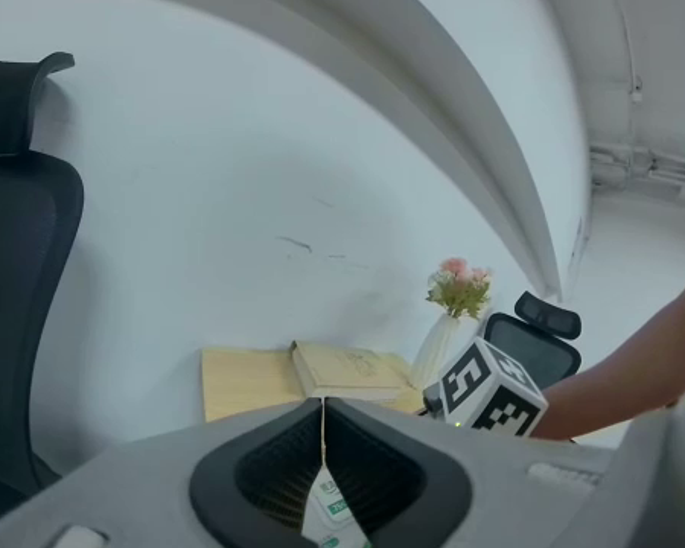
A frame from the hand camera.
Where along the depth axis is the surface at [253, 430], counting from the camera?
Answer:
65 mm.
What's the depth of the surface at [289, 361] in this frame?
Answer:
483 mm.
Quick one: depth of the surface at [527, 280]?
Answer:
1441 mm.
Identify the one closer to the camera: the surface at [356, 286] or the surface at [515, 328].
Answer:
The surface at [356, 286].
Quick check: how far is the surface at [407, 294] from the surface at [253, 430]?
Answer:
672 mm.
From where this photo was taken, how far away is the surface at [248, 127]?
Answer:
349 mm.
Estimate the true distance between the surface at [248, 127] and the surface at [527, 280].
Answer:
1890 mm.
